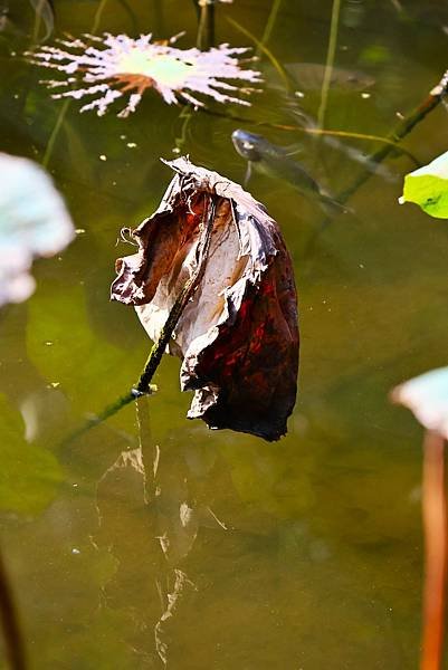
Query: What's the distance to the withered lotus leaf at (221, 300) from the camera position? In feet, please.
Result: The z-distance from the camera to the withered lotus leaf at (221, 300) is 5.0 feet.
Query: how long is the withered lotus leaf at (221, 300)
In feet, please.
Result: The span of the withered lotus leaf at (221, 300) along its longest direction is 0.9 feet.
